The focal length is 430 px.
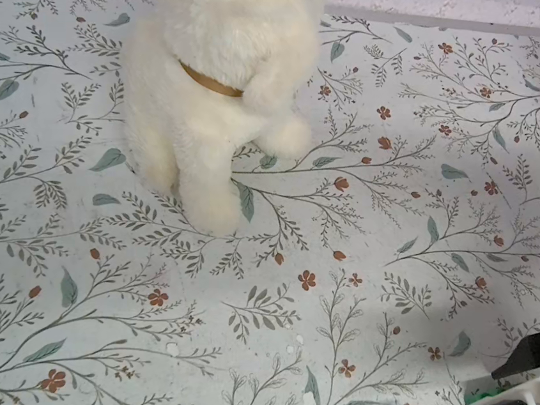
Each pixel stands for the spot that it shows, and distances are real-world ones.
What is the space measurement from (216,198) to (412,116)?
0.806ft

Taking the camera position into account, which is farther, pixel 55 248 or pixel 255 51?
pixel 55 248

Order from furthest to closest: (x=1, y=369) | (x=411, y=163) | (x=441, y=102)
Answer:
1. (x=441, y=102)
2. (x=411, y=163)
3. (x=1, y=369)

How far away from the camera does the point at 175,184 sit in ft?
1.299

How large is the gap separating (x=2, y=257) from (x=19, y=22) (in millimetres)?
239

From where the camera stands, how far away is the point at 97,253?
0.371 m

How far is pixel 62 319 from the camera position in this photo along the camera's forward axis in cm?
34.5

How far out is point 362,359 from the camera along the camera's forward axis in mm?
346

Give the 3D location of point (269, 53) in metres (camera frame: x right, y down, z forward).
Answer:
(0.001, -0.081, 0.262)

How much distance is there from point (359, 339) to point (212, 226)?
15.5 cm

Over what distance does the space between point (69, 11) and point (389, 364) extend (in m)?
0.460

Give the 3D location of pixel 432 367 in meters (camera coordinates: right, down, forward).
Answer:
(0.140, 0.134, 0.346)

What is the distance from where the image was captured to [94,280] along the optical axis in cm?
36.0

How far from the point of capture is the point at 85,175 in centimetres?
40.3

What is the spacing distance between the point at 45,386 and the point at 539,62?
0.630 metres

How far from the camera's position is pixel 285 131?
394mm

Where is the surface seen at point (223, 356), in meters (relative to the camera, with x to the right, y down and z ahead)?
(-0.036, 0.115, 0.339)

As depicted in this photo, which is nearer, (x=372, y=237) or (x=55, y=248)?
(x=55, y=248)

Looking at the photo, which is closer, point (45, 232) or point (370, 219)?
point (45, 232)

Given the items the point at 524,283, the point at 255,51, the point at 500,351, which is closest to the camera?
the point at 255,51

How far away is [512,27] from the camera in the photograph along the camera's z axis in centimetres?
59.3

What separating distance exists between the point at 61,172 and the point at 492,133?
0.444 metres

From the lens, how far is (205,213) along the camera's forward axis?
14.53 inches
